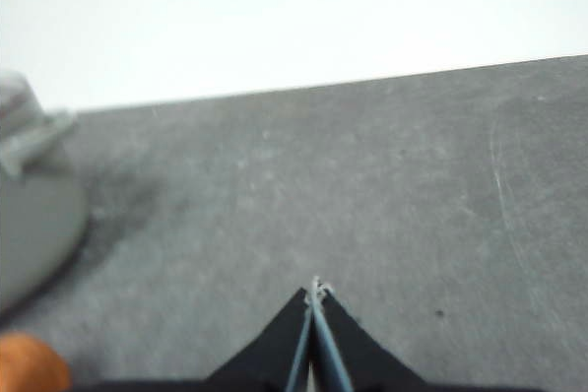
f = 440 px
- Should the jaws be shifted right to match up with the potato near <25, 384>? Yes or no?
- no
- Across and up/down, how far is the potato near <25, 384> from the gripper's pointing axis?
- The in-plane displacement from the gripper axis to the potato near <25, 384> amounts to 15.1 cm to the left and 9.5 cm down.
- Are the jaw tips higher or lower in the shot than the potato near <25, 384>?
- In the shot, the jaw tips appear higher than the potato near <25, 384>.
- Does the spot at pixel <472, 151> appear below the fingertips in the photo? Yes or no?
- No.
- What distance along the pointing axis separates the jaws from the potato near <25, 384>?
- The along-axis distance from the fingertips to the potato near <25, 384> works out to 6.7 cm.
